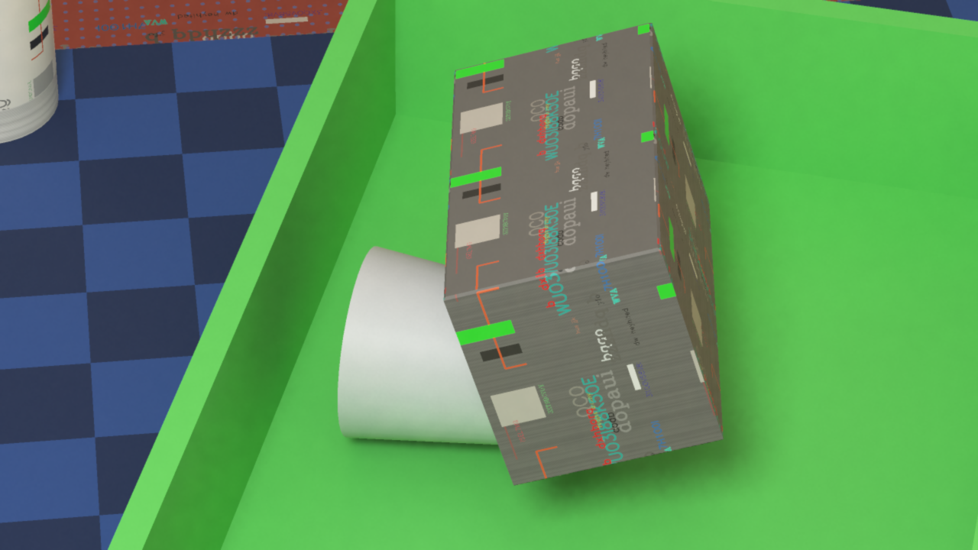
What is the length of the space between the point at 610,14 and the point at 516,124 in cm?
16.6

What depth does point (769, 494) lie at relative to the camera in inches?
45.40

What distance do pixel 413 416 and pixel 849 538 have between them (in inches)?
5.85

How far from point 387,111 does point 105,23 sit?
163.5 cm

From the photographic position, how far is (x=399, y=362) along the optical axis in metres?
1.128

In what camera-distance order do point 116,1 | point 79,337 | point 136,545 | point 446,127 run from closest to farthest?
point 136,545 → point 79,337 → point 446,127 → point 116,1

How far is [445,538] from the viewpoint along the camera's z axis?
113.5 centimetres

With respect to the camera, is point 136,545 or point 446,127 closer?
point 136,545

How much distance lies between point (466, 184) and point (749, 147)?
22.5 cm

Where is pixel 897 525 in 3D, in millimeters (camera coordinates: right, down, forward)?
(135, 83, 1143)

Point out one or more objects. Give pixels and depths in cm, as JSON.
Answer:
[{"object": "box", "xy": [581, 257], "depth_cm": 103.6}]

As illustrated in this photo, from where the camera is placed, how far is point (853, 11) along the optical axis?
1244 millimetres

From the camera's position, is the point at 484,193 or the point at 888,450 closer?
the point at 484,193

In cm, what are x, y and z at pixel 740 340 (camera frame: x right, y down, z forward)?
(8.8, 2.3, 121.4)

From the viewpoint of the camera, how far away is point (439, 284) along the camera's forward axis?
1138mm

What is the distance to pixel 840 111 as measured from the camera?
4.154ft

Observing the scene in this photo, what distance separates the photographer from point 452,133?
1113 mm

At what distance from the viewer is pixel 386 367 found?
44.42 inches
